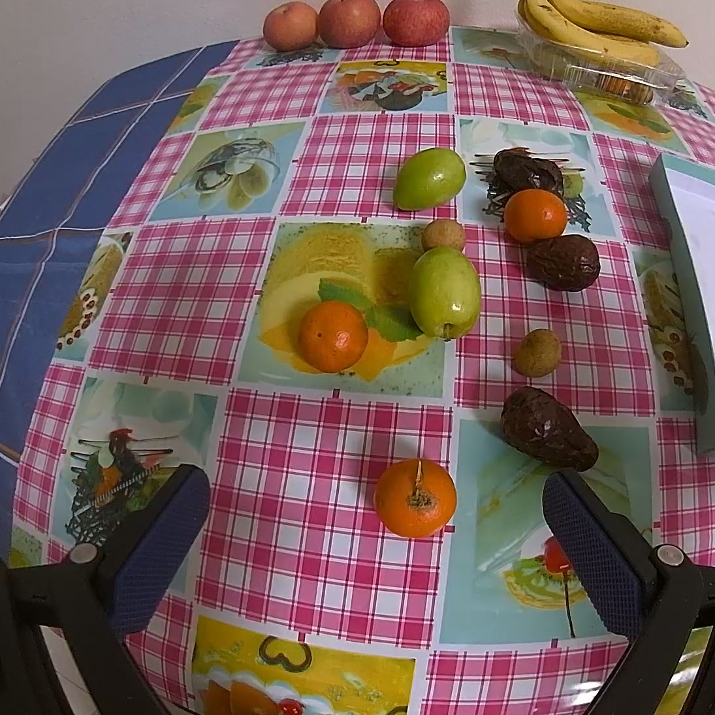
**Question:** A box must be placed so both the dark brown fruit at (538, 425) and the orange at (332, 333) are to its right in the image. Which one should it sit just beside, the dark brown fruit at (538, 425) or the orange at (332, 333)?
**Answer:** the orange

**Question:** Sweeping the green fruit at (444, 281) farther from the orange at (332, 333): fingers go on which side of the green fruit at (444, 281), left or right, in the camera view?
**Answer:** left

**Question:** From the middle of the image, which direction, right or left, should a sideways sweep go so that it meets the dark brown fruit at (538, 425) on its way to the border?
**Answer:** right

